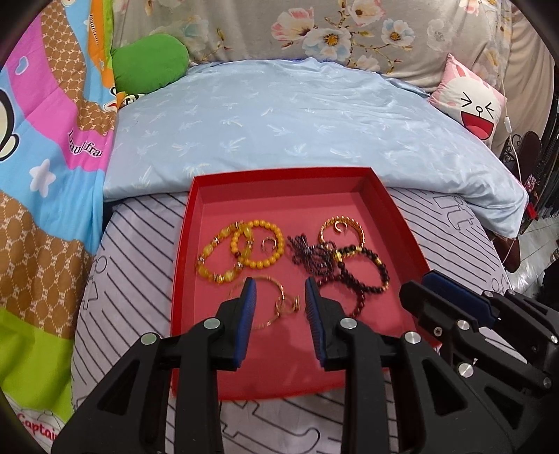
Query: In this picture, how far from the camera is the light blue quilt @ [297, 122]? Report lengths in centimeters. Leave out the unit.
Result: 37.3
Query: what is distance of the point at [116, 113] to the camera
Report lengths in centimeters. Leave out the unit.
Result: 36.4
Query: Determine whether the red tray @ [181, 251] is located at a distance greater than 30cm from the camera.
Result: no
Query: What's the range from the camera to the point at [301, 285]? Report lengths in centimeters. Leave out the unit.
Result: 21.7
